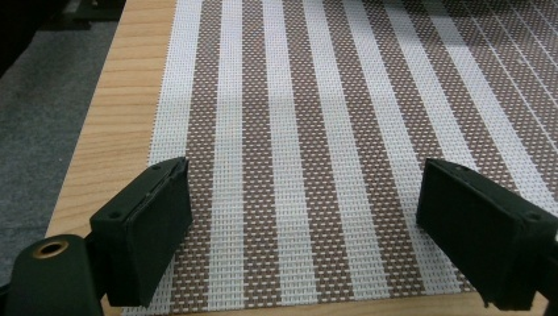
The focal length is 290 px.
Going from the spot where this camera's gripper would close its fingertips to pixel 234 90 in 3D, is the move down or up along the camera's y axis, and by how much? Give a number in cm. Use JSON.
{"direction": "up", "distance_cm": 3.8}

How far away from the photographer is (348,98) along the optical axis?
12.8cm

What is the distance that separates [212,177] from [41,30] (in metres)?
1.467

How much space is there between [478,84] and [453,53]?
2.2cm

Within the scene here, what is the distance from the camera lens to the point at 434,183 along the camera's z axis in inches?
3.20

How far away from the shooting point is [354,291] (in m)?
0.089

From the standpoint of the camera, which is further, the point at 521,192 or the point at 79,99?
the point at 79,99

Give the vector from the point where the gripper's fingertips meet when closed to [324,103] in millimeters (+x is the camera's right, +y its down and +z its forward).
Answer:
(10, -32, 12)

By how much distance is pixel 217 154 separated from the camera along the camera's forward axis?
0.372ft

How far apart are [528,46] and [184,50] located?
0.173 meters

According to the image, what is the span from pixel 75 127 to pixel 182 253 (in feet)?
3.353

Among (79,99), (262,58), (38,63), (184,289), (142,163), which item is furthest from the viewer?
(38,63)

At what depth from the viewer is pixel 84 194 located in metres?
0.106

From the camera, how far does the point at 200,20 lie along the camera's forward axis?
15.3 centimetres

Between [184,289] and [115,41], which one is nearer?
[184,289]

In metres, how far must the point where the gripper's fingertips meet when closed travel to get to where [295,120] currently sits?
0.025

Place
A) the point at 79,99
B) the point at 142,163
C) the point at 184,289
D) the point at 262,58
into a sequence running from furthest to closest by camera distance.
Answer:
the point at 79,99
the point at 262,58
the point at 142,163
the point at 184,289

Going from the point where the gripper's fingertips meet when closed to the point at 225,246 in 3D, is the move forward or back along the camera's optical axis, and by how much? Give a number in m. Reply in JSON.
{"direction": "back", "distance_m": 0.017}

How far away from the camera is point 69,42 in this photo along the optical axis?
3.588ft

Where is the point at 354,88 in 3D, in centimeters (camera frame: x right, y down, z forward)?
(3.4, -3.2, 13.0)

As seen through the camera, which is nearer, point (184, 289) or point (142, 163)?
point (184, 289)

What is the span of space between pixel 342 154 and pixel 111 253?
8.4 centimetres

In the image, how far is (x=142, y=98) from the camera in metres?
0.128

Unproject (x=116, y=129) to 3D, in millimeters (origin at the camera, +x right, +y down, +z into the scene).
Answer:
(-69, -12, 120)

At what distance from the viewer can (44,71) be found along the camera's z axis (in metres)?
1.021

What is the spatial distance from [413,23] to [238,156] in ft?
0.396

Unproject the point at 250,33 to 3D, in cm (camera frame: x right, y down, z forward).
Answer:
(-1.5, -6.5, 14.8)
